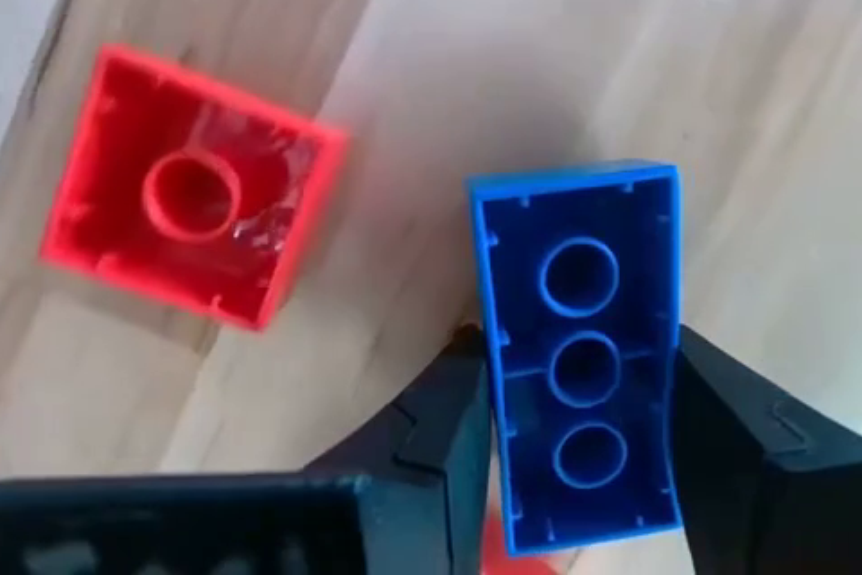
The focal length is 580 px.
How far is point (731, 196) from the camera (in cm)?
11.8
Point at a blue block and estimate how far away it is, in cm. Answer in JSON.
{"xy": [573, 225], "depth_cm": 9.5}
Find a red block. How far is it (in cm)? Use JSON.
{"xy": [200, 178], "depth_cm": 8.7}
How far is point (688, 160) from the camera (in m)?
0.115
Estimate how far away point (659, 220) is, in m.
0.091
